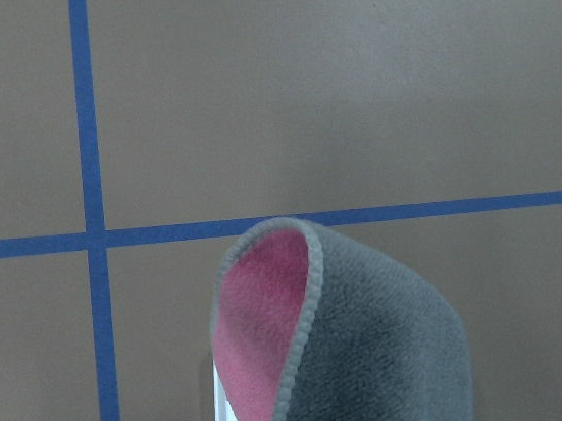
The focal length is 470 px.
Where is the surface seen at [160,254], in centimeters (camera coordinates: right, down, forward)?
(-7.0, 2.6, 27.8)

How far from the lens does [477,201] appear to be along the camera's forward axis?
1.137 feet

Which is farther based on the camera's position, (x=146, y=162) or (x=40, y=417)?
(x=146, y=162)

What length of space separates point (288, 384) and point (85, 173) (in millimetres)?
189

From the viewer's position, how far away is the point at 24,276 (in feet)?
0.841

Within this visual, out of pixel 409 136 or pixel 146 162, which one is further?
pixel 409 136

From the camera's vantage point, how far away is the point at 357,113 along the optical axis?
1.088 feet

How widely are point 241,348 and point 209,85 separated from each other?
0.186 metres

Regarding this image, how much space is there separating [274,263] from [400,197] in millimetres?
179

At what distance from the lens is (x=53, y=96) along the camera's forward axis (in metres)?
0.278

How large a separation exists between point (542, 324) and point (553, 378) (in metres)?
0.039

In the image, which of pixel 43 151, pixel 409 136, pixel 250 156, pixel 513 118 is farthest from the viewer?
pixel 513 118

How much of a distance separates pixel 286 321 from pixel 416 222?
7.43 inches

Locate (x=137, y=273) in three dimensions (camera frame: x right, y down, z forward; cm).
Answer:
(-8.2, 3.6, 27.2)

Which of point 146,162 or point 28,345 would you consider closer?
point 28,345

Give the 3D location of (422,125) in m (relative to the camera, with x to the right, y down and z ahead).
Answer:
(0.103, -0.062, 0.345)

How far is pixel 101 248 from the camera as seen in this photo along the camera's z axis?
0.270 metres

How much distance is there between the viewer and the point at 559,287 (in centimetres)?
35.2

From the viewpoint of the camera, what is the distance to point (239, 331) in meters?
0.179

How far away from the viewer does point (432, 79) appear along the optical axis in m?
0.355

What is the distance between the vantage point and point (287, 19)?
33.0 cm

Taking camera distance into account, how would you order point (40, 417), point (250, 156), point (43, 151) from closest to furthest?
point (40, 417), point (43, 151), point (250, 156)

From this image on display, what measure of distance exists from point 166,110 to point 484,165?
23.3cm
